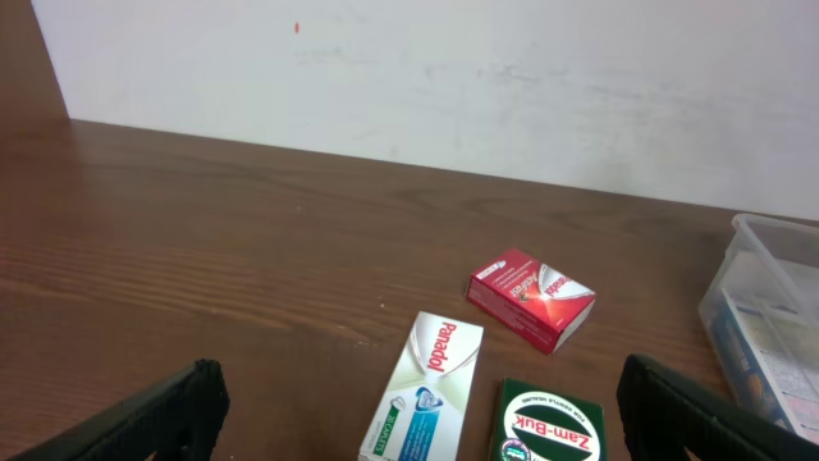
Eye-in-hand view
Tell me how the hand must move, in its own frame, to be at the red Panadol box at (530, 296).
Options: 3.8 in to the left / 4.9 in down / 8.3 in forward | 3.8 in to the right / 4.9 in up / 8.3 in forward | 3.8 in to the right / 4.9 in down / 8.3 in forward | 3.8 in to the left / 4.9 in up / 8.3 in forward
3.8 in to the right / 4.9 in down / 8.3 in forward
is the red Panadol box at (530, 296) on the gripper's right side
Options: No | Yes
Yes
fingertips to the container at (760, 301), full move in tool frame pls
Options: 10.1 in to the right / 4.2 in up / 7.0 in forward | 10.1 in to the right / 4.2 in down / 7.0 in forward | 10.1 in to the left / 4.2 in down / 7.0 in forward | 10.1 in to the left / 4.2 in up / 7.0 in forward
10.1 in to the right / 4.2 in down / 7.0 in forward
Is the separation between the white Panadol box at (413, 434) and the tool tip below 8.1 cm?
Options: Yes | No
No
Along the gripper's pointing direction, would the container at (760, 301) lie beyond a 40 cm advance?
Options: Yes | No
No
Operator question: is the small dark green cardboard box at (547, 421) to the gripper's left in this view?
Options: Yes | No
No
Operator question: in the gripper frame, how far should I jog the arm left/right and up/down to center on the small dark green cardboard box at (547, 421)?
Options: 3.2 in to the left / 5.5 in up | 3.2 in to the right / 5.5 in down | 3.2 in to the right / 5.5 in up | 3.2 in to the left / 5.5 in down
3.2 in to the right / 5.5 in down
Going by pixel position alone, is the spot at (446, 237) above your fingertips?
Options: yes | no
yes
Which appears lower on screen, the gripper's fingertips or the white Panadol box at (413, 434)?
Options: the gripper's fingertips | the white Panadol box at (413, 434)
the white Panadol box at (413, 434)
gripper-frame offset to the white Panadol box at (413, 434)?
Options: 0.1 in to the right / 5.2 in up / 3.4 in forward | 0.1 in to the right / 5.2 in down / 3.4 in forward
0.1 in to the right / 5.2 in down / 3.4 in forward
